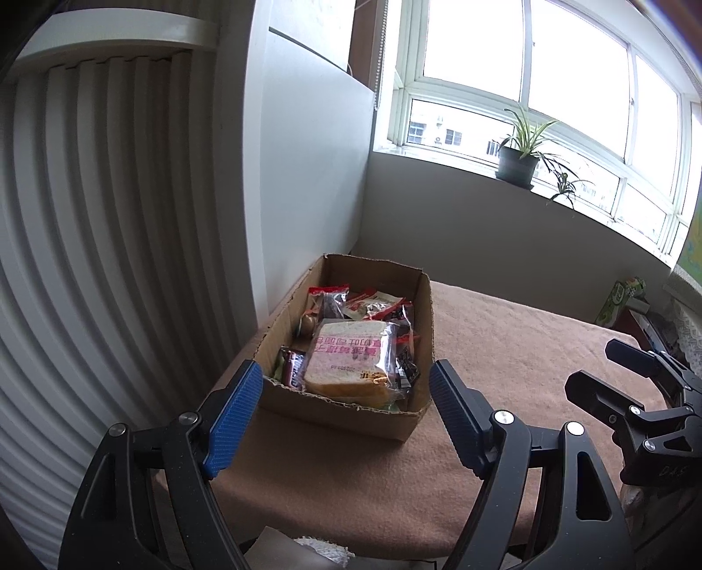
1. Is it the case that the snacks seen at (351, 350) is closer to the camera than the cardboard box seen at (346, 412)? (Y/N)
N
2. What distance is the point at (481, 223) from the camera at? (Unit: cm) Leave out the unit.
79.3
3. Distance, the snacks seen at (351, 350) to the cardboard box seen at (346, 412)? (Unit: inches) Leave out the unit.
2.8
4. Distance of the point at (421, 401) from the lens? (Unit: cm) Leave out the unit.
23.7
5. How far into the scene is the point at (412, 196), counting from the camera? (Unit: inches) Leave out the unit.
32.3
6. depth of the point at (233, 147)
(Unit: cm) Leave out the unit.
22.1
